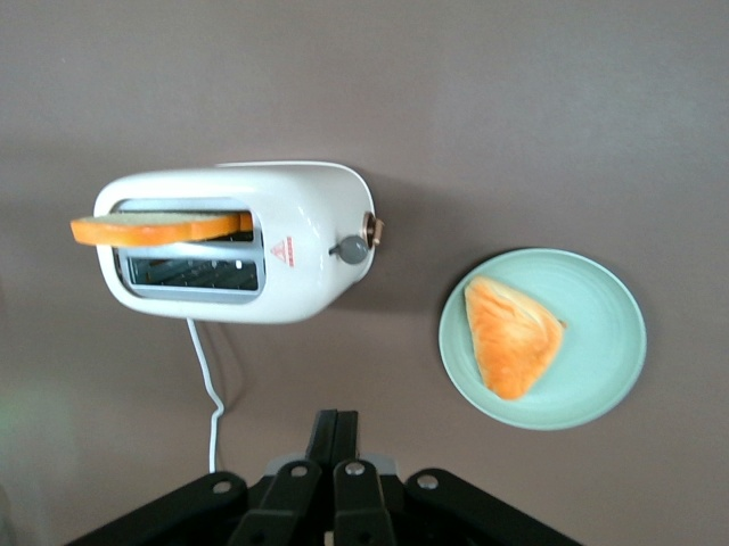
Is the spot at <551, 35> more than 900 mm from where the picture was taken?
nope
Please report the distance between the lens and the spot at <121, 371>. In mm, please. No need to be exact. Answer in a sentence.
The spot at <121, 371> lies at roughly 631 mm from the camera.
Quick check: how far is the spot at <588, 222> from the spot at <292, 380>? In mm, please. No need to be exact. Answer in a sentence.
The direct distance between the spot at <588, 222> and the spot at <292, 380> works out to 388 mm.
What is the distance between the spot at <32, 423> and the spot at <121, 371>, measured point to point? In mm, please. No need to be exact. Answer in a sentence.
The distance from the spot at <32, 423> to the spot at <121, 371> is 227 mm.
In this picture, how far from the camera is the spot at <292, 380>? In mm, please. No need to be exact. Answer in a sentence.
From where the picture was taken, the spot at <292, 380> is about 561 mm away.
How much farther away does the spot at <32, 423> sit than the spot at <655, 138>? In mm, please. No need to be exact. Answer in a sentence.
Relative to the spot at <655, 138>, the spot at <32, 423> is further back by 309 mm.
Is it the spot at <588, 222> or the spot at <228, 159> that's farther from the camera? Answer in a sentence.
Comparing the spot at <228, 159> and the spot at <588, 222>, the more distant object is the spot at <228, 159>.
